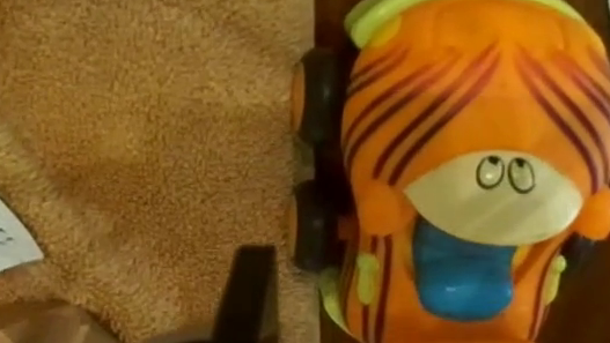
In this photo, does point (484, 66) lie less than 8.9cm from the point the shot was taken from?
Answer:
no
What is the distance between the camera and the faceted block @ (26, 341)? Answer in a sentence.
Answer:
From the viewpoint of this photo, the faceted block @ (26, 341) is 26.5cm away.
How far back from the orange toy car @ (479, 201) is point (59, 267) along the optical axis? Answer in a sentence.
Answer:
The depth gap between the orange toy car @ (479, 201) and the farther point (59, 267) is 5.2cm.
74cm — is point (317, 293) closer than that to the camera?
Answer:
yes
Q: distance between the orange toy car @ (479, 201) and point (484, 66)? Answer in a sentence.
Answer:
Point (484, 66) lies at a distance from the orange toy car @ (479, 201) of about 3.4cm.
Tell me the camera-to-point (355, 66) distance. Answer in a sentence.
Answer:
From where the picture was taken, point (355, 66) is about 22.7cm away.
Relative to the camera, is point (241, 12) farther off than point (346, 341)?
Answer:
no
